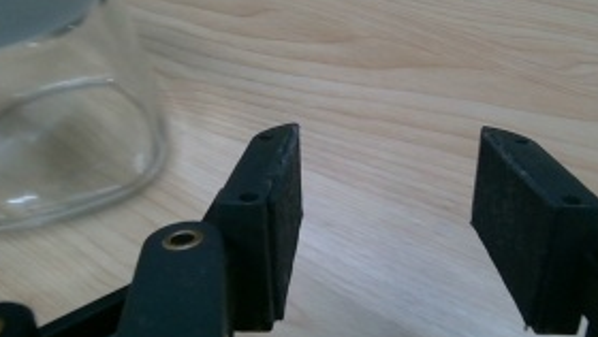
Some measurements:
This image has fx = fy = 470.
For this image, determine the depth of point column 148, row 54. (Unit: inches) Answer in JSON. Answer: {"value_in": 9.5}
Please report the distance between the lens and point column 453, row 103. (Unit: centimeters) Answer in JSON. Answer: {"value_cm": 20.5}
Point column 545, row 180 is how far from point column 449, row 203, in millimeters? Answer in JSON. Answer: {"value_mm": 101}
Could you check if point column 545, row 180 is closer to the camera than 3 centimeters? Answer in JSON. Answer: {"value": false}
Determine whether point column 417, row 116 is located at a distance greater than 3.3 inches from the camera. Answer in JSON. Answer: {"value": true}
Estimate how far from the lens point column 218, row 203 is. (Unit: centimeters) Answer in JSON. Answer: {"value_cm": 7.5}
